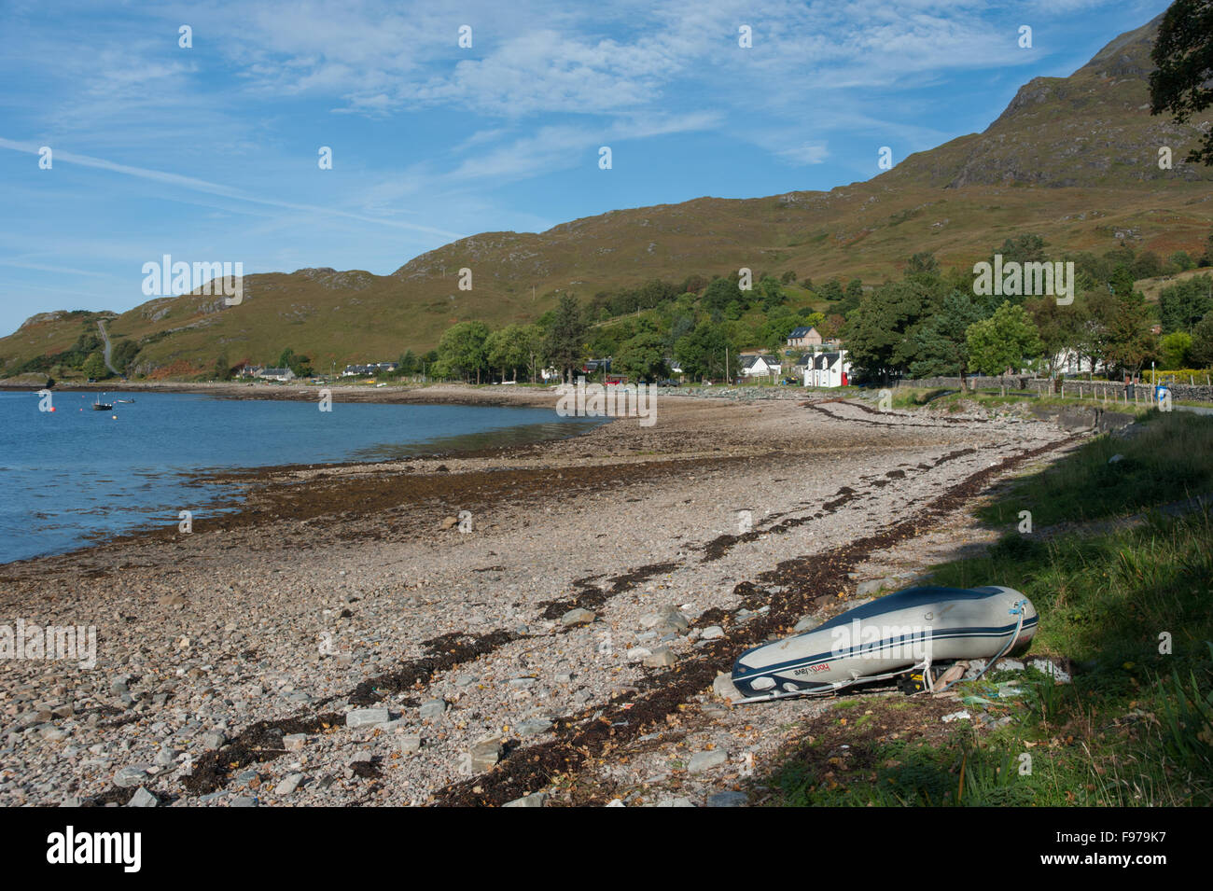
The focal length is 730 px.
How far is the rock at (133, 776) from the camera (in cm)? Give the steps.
Edge pixels: (113, 777), (150, 767)
Physical size ~ 39.9 cm
Apparent size = sqrt((150 - 113)**2 + (777 - 767)**2) = 38 px
Distance from the camera = focal length * physical size / apparent size = 730 * 39.9 / 38 = 766.5 cm
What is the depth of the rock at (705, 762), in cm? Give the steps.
Edge pixels: (687, 765), (728, 756)
Physical size ~ 39.0 cm
Apparent size = sqrt((728 - 687)**2 + (765 - 756)**2) = 42 px
Distance from the camera = focal length * physical size / apparent size = 730 * 39.0 / 42 = 677.9 cm
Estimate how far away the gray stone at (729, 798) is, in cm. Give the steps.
Edge pixels: (706, 799), (748, 798)
Physical size ~ 34.7 cm
Apparent size = sqrt((748 - 706)**2 + (799 - 798)**2) = 42 px
Distance from the camera = focal length * physical size / apparent size = 730 * 34.7 / 42 = 603.1 cm
